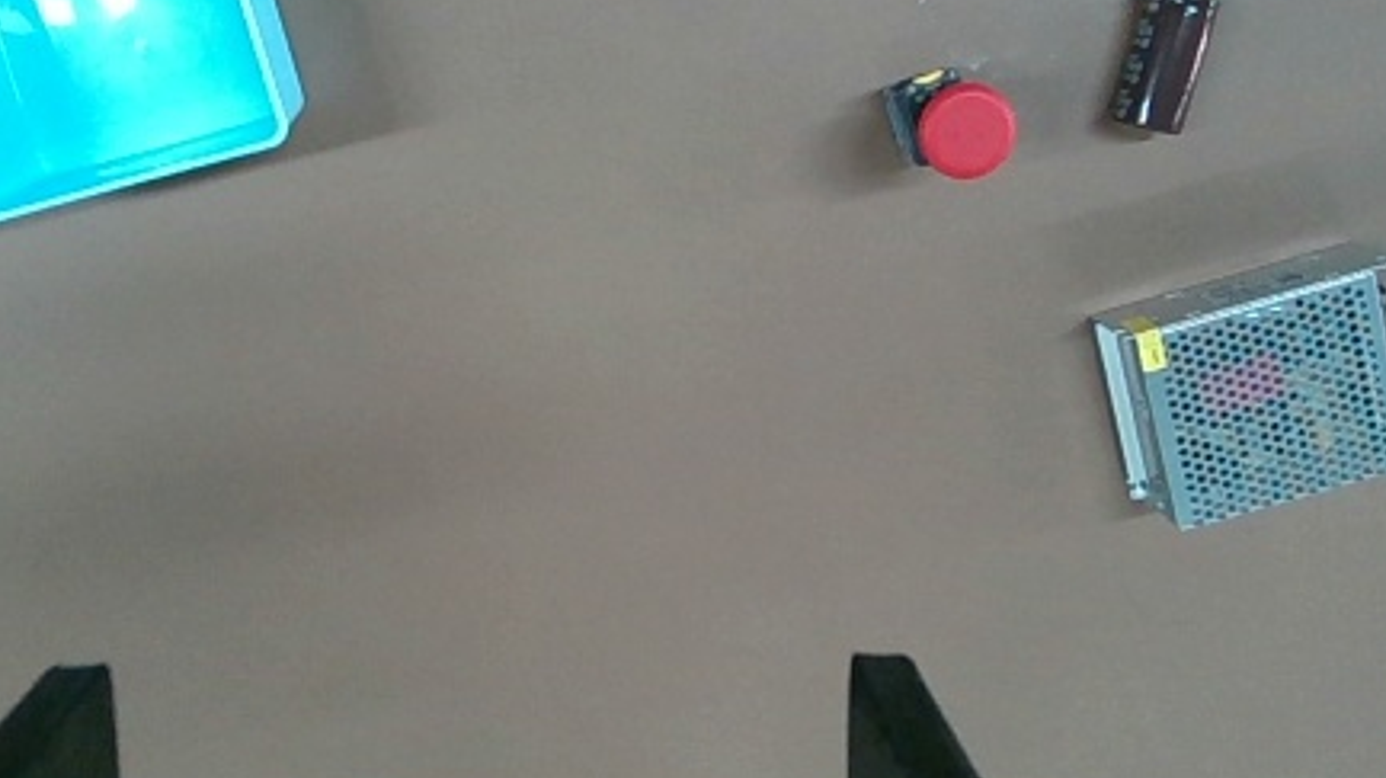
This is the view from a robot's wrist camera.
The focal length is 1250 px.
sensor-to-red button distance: 19.9 inches.
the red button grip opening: 1.5 inches.
